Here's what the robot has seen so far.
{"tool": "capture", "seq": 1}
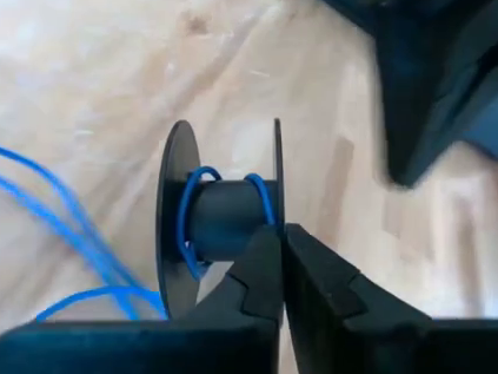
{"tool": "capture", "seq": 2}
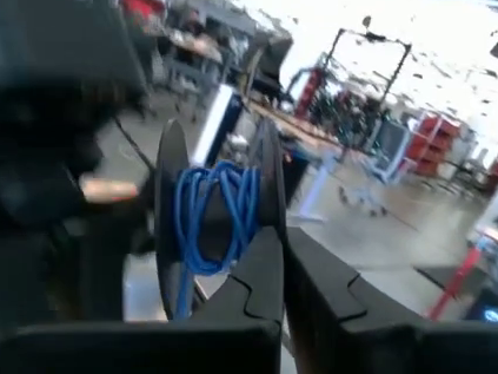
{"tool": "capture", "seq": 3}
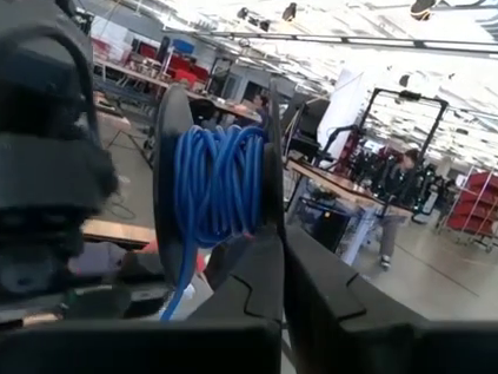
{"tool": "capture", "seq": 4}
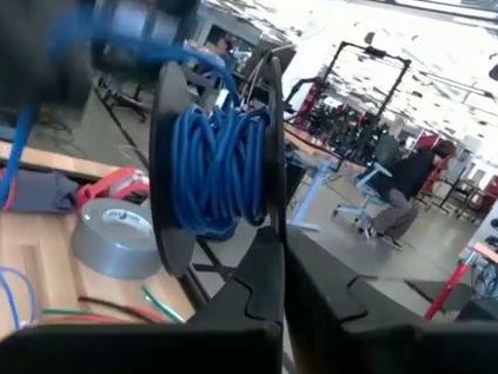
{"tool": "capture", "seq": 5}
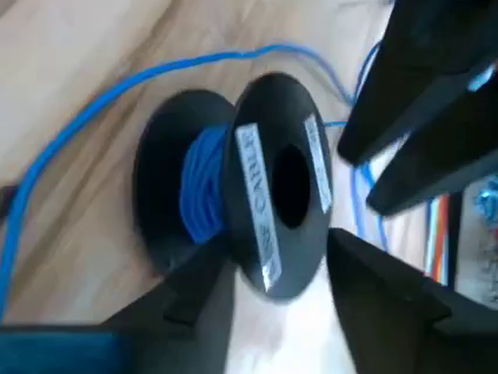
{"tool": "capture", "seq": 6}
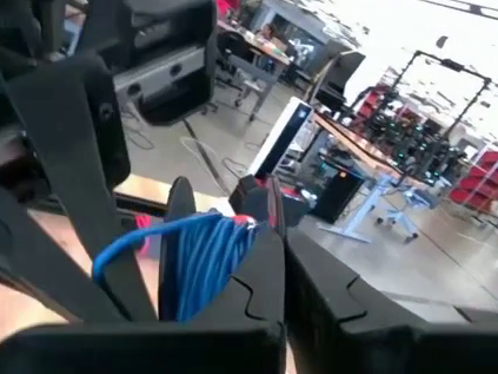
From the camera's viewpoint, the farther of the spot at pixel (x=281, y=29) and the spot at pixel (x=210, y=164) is the spot at pixel (x=281, y=29).
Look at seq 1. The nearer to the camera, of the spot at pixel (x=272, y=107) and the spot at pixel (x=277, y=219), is the spot at pixel (x=277, y=219).
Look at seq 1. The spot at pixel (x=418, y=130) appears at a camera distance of 14.3 centimeters.
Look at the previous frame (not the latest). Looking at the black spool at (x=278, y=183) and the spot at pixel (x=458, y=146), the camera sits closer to the black spool at (x=278, y=183).
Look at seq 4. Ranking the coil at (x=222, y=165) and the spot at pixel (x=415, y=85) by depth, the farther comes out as the spot at pixel (x=415, y=85).
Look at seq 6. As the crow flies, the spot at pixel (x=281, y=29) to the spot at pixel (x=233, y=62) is 86.2 centimeters.
